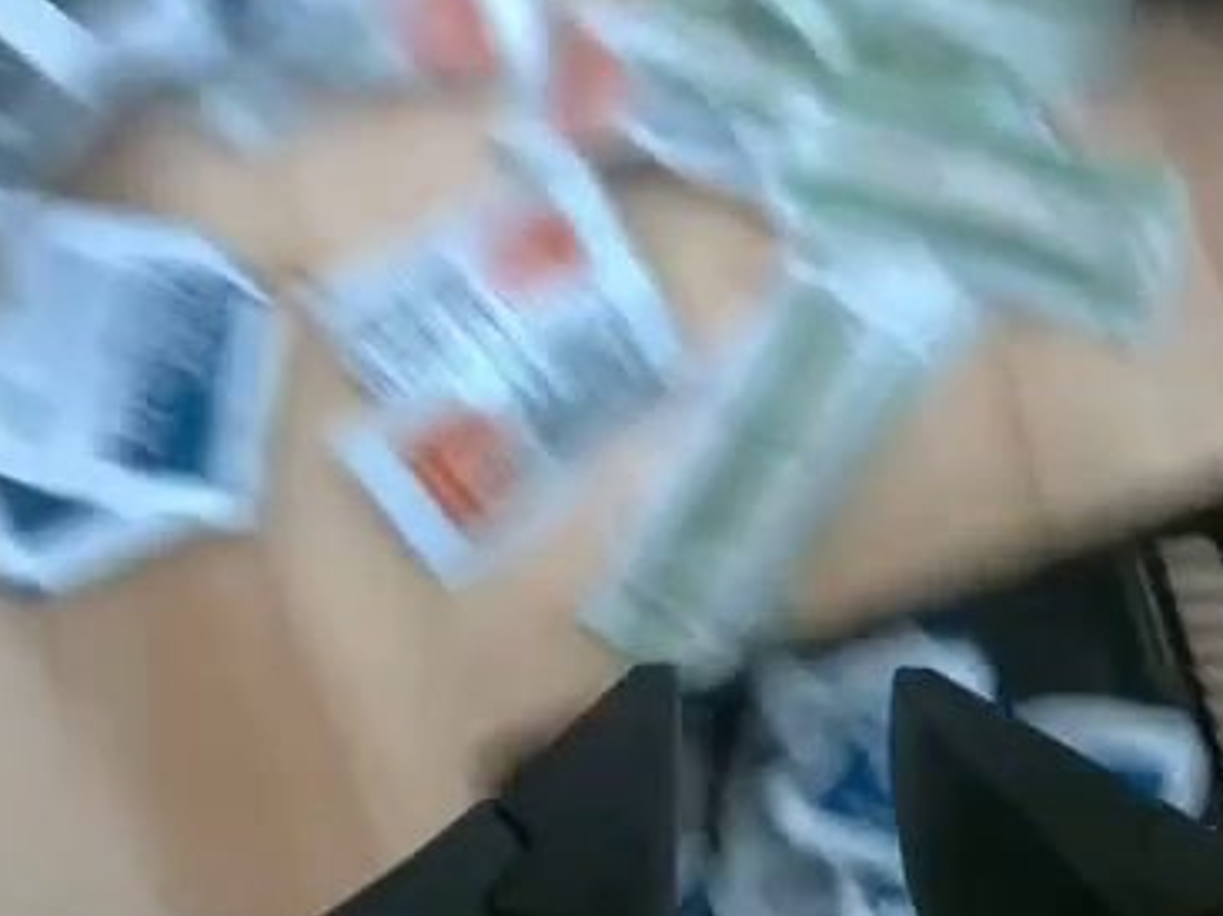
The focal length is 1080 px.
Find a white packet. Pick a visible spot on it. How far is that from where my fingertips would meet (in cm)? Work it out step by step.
Where the fingertips would meet: pixel (789, 706), depth ≈ 10.9 cm
White packet: pixel (98, 386), depth ≈ 18.5 cm
Ahead = object depth - fingertip depth = 18.5 - 10.9 = 7.6 cm
Right of the fingertips ≈ -11.1 cm
Down from the fingertips ≈ -4.2 cm
Straight-line distance = sqrt(ahead^2 + right^2 + down^2) = sqrt(7.6^2 + (-11.1)^2 + (-4.2)^2) = 14.1 cm
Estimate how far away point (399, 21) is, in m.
0.20
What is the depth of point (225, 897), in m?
0.19
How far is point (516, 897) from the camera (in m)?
0.06
